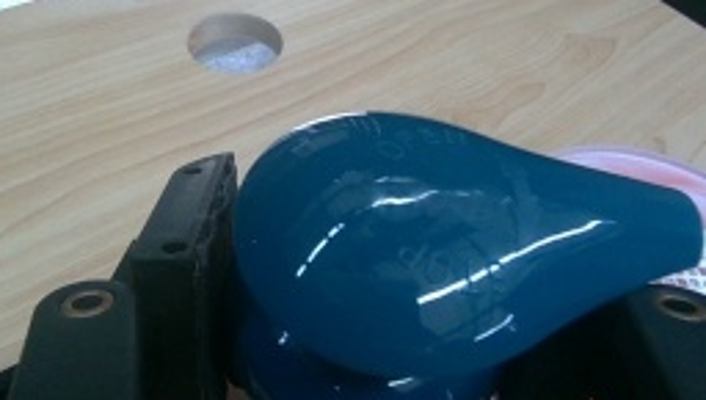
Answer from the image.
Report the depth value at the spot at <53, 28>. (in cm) approx. 29.7 cm
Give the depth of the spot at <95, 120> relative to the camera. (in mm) approx. 264 mm
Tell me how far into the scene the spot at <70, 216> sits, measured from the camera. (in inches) approx. 9.1 in
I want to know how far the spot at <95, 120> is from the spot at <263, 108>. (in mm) approx. 78 mm
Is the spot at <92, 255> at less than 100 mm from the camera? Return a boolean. false
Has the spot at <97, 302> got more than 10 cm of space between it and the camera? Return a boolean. false
